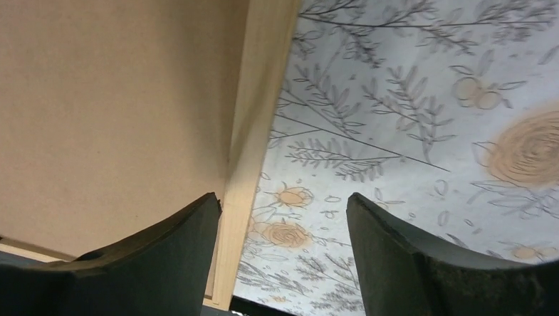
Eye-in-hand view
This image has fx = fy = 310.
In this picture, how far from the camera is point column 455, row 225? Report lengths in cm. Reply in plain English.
16.7 cm.
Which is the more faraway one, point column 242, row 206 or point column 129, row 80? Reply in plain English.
point column 242, row 206
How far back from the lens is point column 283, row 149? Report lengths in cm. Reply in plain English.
The camera is 15.3 cm from point column 283, row 149.
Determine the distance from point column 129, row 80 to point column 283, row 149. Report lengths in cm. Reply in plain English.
I get 7.6 cm.
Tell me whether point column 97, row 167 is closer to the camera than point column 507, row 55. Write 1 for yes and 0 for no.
0
